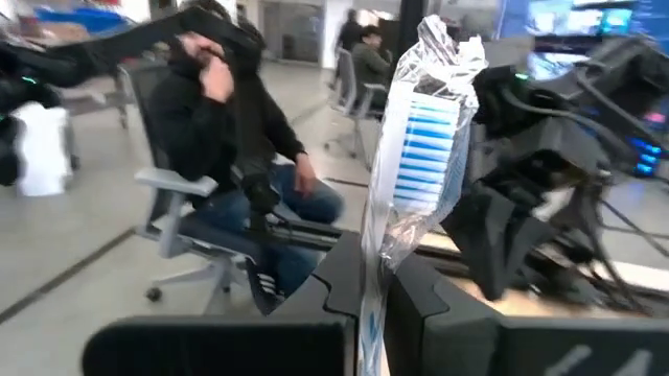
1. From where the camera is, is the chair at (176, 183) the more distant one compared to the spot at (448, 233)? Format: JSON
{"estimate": true}
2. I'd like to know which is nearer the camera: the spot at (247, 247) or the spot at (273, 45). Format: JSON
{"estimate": "spot at (247, 247)"}
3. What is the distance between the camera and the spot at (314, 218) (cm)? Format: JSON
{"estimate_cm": 144.4}
